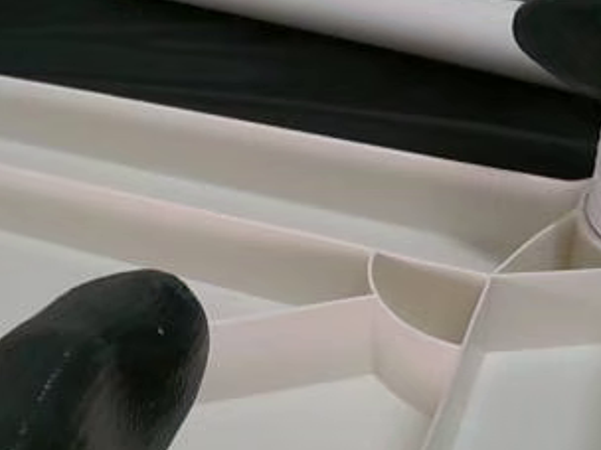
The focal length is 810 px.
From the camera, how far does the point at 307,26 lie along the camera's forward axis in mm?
417

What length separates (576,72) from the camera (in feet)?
0.657

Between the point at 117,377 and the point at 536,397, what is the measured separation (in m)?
0.159

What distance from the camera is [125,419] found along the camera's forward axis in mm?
79

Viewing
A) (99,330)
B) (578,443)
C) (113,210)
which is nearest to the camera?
(99,330)

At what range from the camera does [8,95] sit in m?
0.337

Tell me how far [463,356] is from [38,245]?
6.30 inches

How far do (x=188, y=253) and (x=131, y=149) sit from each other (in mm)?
72

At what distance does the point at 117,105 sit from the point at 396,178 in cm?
11.3

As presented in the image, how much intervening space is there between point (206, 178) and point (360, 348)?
112 millimetres

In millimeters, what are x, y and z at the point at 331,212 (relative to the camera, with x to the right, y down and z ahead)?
(11, -5, 291)

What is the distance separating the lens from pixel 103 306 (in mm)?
85

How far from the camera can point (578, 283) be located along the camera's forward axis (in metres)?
0.219

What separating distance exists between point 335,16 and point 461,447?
25.8cm

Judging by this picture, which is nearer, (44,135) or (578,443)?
(578,443)

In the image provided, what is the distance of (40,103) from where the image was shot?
33.2 centimetres

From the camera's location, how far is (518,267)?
0.783 feet

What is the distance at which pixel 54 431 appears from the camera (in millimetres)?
66

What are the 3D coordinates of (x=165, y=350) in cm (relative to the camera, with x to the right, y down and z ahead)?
(-1.5, 1.4, 8.9)

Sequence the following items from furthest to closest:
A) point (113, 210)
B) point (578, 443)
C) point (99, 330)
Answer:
point (113, 210), point (578, 443), point (99, 330)

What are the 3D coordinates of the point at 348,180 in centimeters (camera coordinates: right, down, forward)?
(1.8, -1.6, 28.4)

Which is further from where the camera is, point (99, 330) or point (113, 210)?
point (113, 210)
